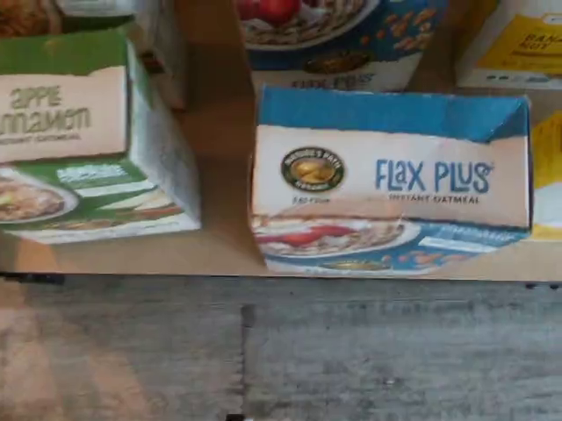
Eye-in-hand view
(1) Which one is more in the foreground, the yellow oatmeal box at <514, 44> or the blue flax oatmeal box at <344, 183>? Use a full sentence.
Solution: Measured from the camera, the closer of the yellow oatmeal box at <514, 44> and the blue flax oatmeal box at <344, 183> is the blue flax oatmeal box.
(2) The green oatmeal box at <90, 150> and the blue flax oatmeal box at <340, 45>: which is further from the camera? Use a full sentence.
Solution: As for the green oatmeal box at <90, 150> and the blue flax oatmeal box at <340, 45>, the farther away is the blue flax oatmeal box.
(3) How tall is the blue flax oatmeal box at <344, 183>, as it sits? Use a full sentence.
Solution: In this pose, the height of the blue flax oatmeal box at <344, 183> is 20cm.
